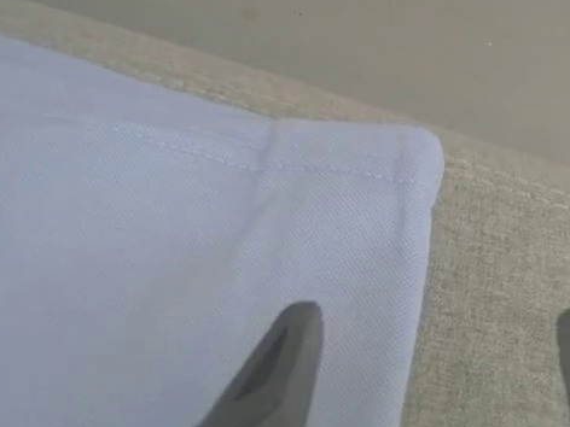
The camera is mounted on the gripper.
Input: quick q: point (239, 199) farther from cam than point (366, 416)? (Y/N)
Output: Y
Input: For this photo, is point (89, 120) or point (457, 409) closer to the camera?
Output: point (457, 409)
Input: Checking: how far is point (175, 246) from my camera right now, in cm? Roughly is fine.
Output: 16 cm
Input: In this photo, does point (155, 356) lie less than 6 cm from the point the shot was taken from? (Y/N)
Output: N
